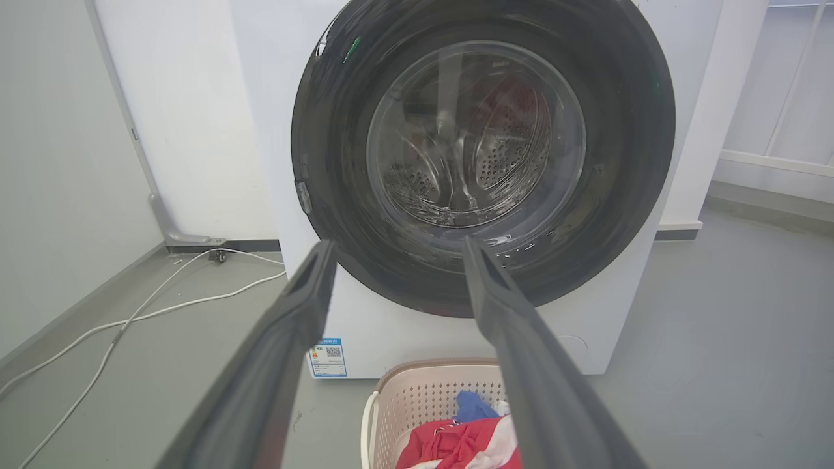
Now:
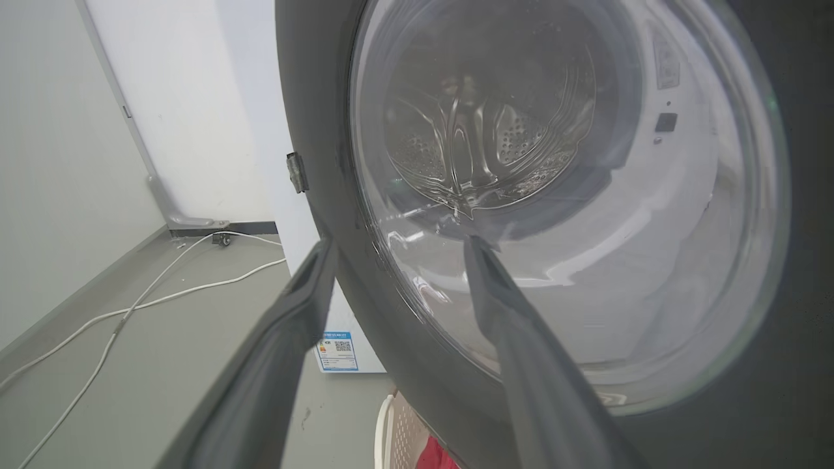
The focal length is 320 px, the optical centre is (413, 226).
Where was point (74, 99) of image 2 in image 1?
[87, 122]
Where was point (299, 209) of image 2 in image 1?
[301, 227]
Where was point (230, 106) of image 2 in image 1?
[233, 132]
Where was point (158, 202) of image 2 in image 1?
[158, 219]
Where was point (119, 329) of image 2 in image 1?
[117, 339]
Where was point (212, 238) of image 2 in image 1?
[209, 255]
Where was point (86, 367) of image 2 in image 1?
[84, 374]
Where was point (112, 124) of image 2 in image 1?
[120, 145]
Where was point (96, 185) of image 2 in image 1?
[102, 202]
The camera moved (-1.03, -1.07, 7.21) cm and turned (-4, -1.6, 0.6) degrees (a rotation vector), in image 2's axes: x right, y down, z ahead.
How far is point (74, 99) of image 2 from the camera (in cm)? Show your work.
Match in image 1: (87, 122)
Lens distortion: too large to triangulate
Depth by eye ≈ 79.6 cm
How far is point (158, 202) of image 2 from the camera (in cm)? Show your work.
Match in image 1: (158, 219)
Lens distortion: small
With the camera's turn undone = (158, 219) rotated by (4, 1.6, -0.6) degrees = (171, 200)
Shift in x = 171 - 158 = 13 px
Pixels from centre = 171 - 413 = -242 px
Depth = (focal length × move right - pixels from centre × move ahead) / shift = (320 × (-1.03) - (-242) × 7.21) / 13 = (-329.6 - (-1744.82)) / 13 = 1415.22 / 13 = 108.9 cm
